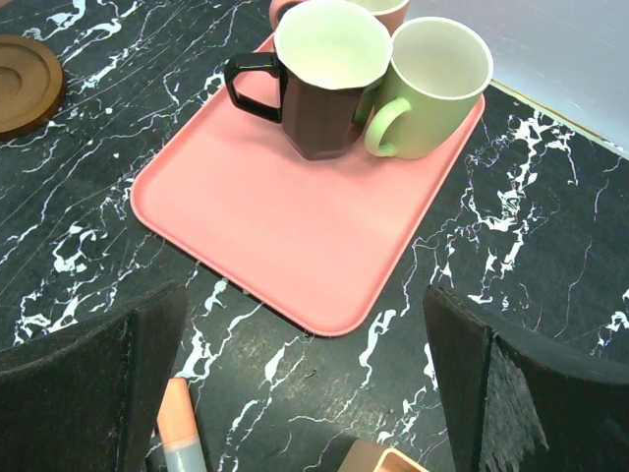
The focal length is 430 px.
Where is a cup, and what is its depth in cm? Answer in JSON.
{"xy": [328, 61], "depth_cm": 29.4}
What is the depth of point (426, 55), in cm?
34.7
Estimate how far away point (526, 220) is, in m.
0.398
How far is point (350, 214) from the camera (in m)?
0.374
